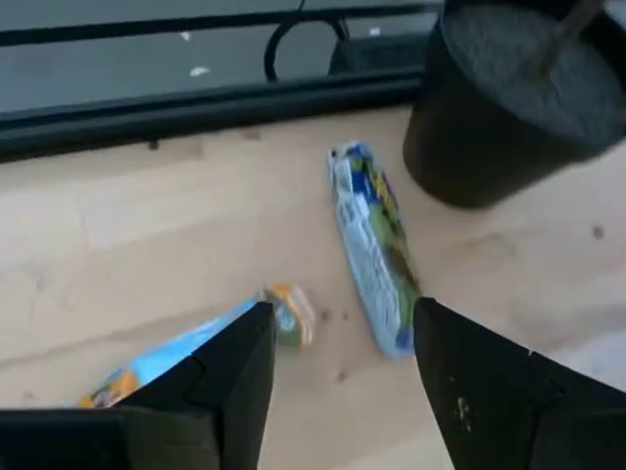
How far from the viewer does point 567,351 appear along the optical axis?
25.6 centimetres

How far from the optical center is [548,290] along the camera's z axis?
27.3cm

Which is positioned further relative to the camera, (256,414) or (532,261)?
(532,261)

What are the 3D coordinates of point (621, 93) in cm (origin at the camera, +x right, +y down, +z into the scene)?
(16.7, -7.7, 23.2)

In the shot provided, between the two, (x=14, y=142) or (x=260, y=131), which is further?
(x=260, y=131)

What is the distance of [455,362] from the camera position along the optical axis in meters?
0.08

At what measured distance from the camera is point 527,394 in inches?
2.40

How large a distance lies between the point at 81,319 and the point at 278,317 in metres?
0.10

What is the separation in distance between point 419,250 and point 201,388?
223 millimetres

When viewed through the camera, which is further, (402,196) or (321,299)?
(402,196)

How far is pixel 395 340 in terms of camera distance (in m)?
0.22

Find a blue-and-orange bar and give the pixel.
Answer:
[171, 354]

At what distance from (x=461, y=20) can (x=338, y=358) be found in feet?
0.66

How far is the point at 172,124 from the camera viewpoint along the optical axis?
0.26 m

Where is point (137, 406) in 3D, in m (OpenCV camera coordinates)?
(-0.024, 0.023, 0.057)

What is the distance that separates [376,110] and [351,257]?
0.12m

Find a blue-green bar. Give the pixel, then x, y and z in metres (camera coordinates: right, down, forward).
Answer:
(374, 248), at (0.034, 0.008, 0.237)

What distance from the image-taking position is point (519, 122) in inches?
7.60

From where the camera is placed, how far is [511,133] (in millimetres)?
200
